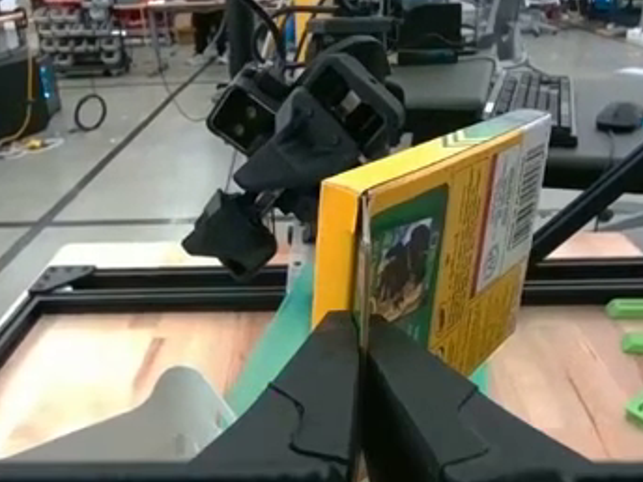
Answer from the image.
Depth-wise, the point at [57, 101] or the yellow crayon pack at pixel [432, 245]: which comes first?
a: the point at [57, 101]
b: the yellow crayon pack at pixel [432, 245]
b
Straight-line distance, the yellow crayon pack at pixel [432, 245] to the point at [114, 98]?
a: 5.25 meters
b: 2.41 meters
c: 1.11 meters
a
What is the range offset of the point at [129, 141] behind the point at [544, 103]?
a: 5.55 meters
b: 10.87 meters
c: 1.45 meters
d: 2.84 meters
d
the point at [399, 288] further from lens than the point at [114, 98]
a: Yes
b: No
b
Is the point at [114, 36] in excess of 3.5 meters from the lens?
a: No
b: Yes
b
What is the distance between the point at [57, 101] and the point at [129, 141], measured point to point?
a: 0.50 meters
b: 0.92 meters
b
